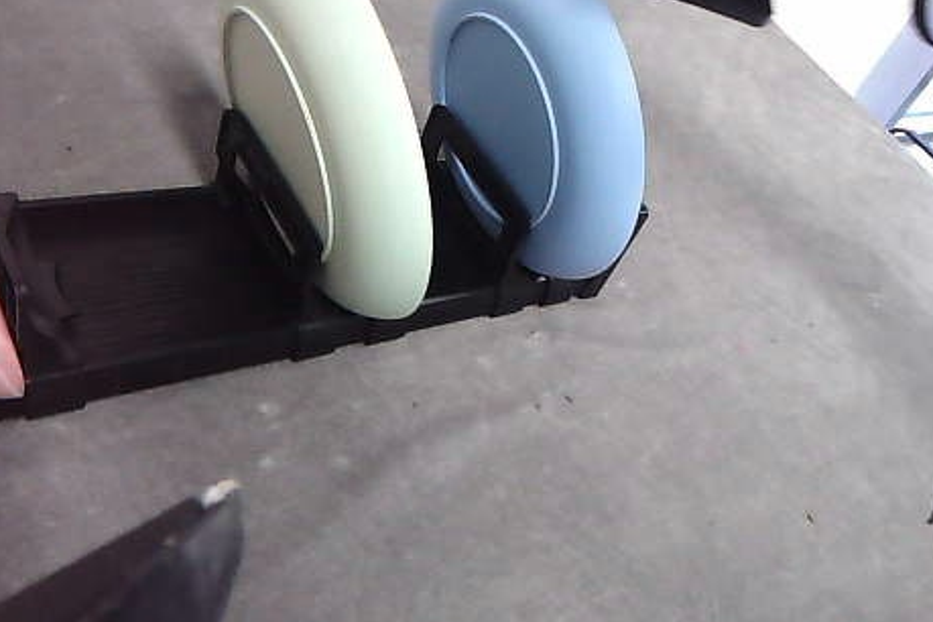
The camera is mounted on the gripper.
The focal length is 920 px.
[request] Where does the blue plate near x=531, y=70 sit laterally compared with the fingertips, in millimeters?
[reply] Left: 32 mm
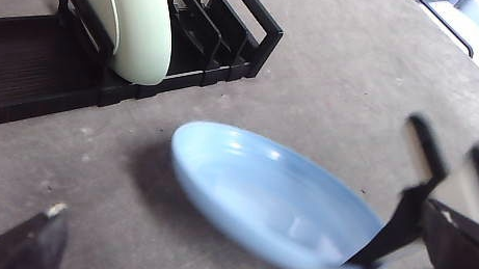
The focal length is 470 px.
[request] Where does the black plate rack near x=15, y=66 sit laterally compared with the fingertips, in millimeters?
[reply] Left: 221 mm
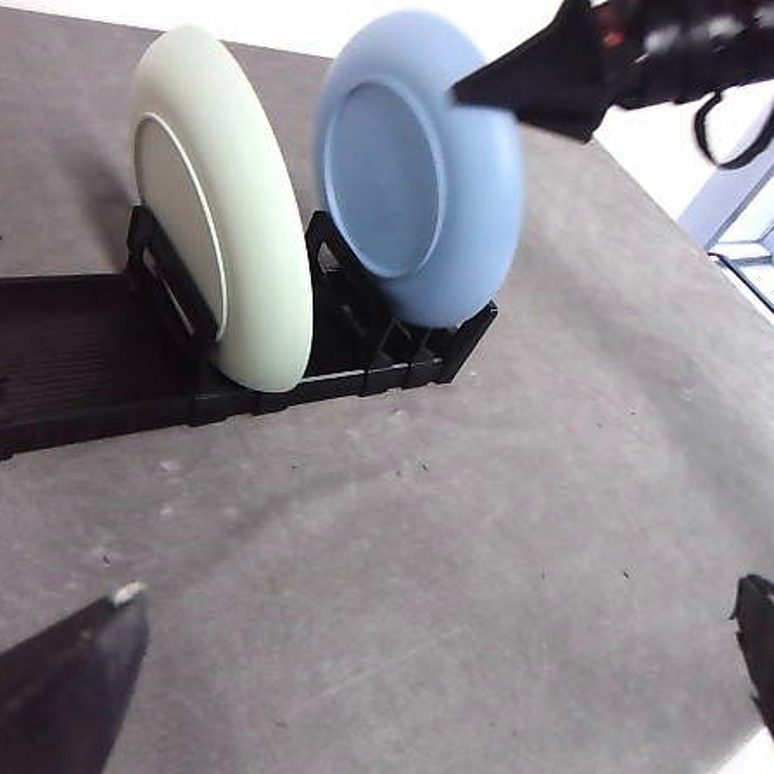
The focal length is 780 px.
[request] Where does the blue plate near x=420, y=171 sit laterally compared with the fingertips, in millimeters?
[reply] Left: 14 mm
